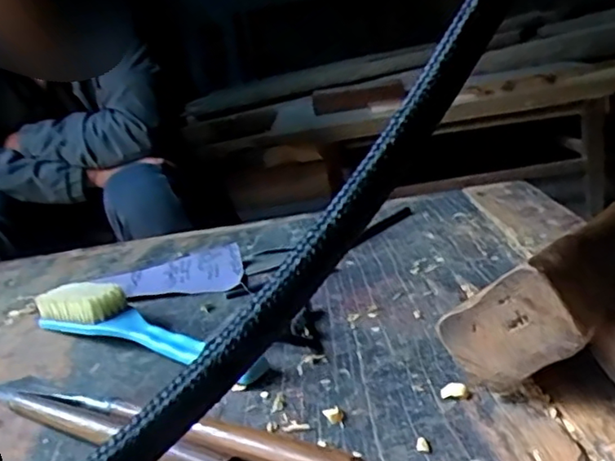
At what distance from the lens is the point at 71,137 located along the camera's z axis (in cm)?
102.0

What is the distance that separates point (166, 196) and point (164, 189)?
0.75 inches

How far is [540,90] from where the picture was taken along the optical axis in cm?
177.8

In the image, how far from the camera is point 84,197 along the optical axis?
1.054 metres

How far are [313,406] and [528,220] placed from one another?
1.023 ft

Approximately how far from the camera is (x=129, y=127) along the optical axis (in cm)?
100.3

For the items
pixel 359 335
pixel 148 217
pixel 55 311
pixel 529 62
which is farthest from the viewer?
pixel 529 62

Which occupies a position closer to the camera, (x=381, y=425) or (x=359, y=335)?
(x=381, y=425)

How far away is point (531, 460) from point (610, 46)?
254.1cm

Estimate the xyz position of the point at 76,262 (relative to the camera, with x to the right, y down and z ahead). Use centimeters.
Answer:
(-24.0, 3.3, 63.5)

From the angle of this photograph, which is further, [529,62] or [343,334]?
[529,62]

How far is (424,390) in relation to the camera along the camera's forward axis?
0.325 m

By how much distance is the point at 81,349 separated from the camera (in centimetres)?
44.2

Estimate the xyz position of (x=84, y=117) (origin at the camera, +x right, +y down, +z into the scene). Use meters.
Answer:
(-0.376, -0.191, 1.031)

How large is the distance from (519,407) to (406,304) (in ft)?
0.475

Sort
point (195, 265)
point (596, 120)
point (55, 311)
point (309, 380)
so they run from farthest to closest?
1. point (596, 120)
2. point (195, 265)
3. point (55, 311)
4. point (309, 380)

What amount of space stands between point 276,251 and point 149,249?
15.1 centimetres

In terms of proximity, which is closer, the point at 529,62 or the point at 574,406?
the point at 574,406

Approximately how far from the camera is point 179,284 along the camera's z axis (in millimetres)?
536

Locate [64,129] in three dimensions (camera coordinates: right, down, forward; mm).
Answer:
(-404, -169, 1017)

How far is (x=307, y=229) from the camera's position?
632mm

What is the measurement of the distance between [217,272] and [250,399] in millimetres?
203

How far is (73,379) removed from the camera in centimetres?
39.8
